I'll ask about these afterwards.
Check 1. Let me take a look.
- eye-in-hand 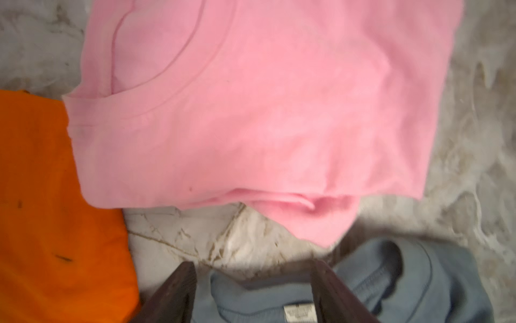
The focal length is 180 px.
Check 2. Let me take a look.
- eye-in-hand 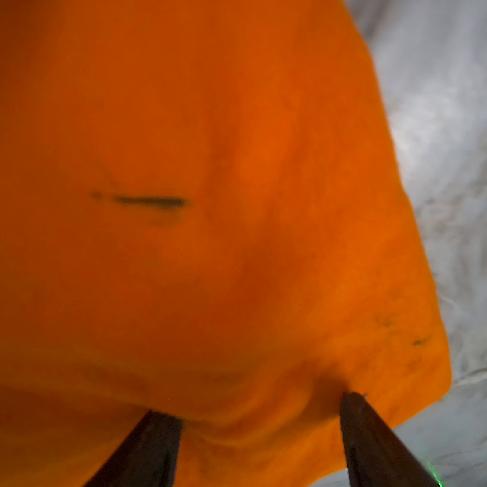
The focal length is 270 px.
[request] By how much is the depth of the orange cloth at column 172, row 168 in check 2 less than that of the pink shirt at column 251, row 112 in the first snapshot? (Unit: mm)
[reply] 66 mm
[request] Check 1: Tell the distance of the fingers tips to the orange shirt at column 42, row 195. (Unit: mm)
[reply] 164 mm
